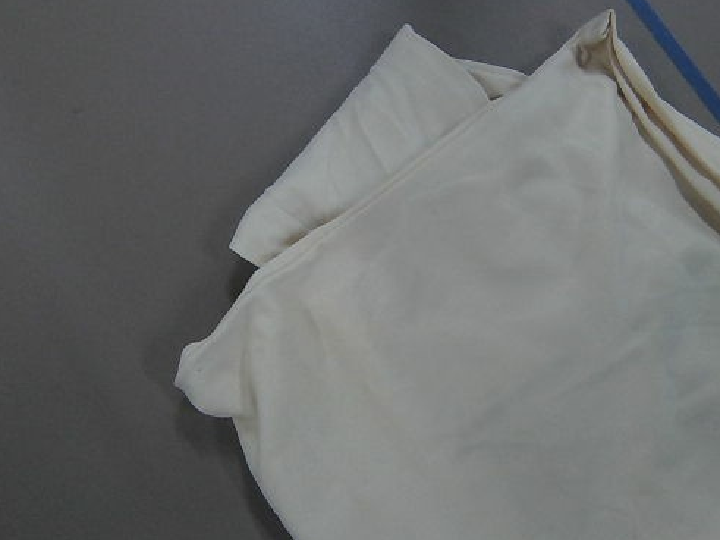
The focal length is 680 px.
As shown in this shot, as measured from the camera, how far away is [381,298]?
0.297 meters

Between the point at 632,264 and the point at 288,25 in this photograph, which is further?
the point at 288,25

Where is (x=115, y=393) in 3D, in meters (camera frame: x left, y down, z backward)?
(0.098, 0.050, -0.281)

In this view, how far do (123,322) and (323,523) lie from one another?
11.6 centimetres

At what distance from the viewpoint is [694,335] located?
0.302 meters

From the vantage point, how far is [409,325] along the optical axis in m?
0.297

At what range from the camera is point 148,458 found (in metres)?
0.275

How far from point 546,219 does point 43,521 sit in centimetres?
24.3

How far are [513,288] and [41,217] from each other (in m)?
0.208

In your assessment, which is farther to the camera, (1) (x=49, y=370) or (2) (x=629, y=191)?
(2) (x=629, y=191)

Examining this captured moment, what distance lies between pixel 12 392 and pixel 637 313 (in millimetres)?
266

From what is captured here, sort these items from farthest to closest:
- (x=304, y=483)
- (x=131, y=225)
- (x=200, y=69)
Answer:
(x=200, y=69), (x=131, y=225), (x=304, y=483)

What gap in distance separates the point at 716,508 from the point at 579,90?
0.200 metres

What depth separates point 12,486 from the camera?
269mm

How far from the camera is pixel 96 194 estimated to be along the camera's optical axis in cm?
30.4

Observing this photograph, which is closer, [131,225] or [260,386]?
[260,386]

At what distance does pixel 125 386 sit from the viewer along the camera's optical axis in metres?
0.282

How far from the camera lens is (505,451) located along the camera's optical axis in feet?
0.926

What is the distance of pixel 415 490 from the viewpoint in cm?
27.6

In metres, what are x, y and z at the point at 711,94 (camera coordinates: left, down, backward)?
(-0.181, -0.090, -0.341)

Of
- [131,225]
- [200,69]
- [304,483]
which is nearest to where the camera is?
[304,483]

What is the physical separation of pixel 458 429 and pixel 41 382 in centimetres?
17.0

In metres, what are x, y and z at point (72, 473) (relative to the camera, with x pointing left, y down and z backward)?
(0.111, 0.079, -0.271)
